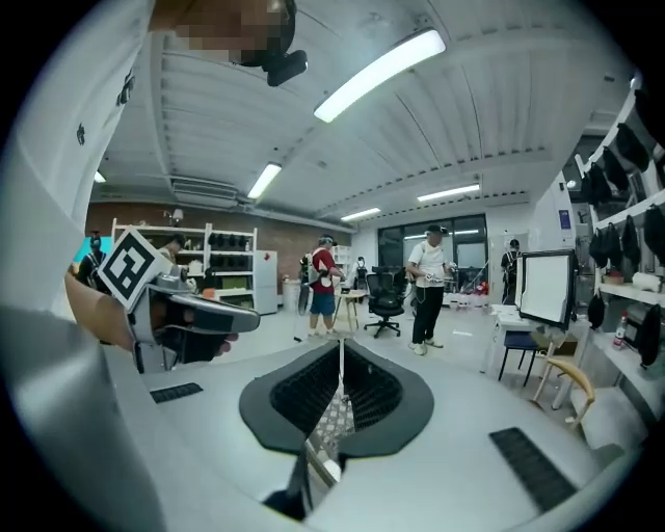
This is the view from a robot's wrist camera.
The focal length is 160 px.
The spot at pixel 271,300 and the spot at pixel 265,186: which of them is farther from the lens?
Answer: The spot at pixel 271,300
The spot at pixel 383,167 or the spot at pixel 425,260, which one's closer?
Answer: The spot at pixel 425,260
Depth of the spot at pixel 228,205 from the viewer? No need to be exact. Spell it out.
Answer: Three hundred twenty-one centimetres
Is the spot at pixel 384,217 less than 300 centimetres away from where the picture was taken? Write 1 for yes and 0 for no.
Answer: 0
